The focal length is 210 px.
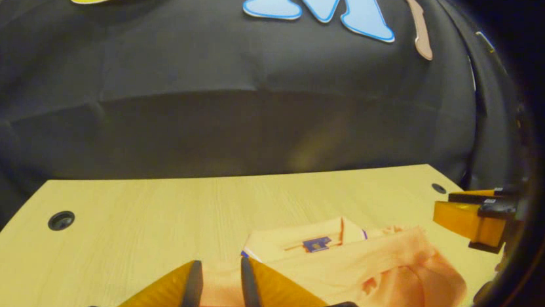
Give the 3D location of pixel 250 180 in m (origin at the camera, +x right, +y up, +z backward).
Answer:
(-0.043, -0.061, -0.411)

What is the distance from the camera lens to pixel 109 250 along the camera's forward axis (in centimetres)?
18.8

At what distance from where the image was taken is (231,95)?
37.0cm

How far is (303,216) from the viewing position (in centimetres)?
32.6

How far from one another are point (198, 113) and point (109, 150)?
0.22 metres

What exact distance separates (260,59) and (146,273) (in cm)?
42.5

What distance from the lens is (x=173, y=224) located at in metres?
0.27

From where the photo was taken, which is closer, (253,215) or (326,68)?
(253,215)

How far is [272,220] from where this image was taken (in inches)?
12.15

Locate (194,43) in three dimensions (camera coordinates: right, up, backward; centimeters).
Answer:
(-12.8, 23.4, -31.8)

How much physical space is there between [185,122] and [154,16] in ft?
0.86

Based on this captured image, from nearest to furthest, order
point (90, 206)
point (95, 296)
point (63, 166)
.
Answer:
point (95, 296) < point (90, 206) < point (63, 166)

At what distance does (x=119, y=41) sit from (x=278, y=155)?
42.7 centimetres

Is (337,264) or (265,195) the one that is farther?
(265,195)

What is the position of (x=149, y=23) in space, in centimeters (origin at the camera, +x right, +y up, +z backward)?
(-20.8, 29.6, -27.7)

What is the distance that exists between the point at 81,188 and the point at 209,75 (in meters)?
0.38

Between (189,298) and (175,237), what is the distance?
7.89 inches

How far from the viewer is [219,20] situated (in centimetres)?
31.3

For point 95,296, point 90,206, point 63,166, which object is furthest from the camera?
point 63,166

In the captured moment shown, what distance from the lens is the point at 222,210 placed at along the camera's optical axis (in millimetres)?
317

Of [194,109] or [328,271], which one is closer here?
[328,271]

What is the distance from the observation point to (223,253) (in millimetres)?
235

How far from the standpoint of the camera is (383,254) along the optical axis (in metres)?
0.23
